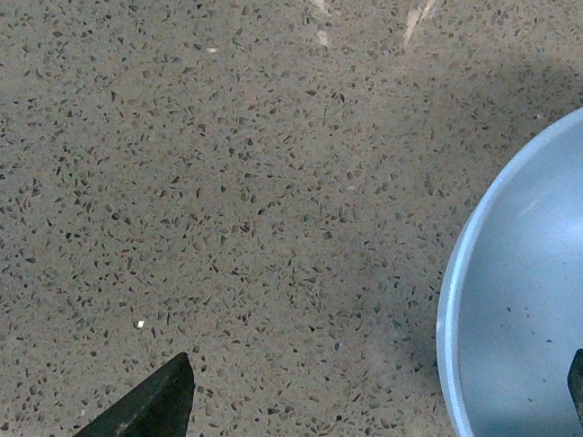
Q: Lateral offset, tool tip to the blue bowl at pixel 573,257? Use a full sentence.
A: The side offset from the fingertips to the blue bowl at pixel 573,257 works out to 8.2 centimeters to the right.
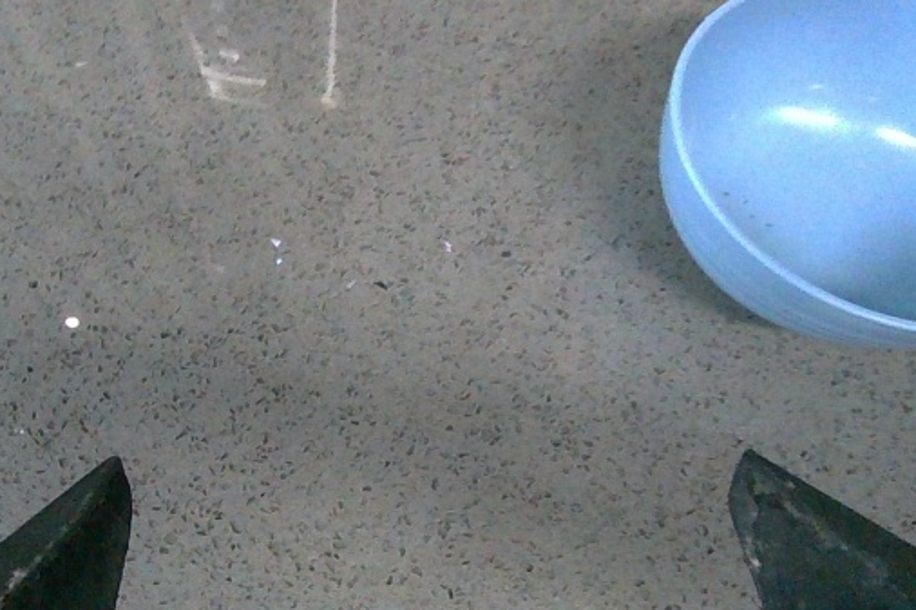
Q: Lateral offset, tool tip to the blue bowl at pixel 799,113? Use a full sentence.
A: The side offset from the fingertips to the blue bowl at pixel 799,113 works out to 16.2 centimeters to the right.
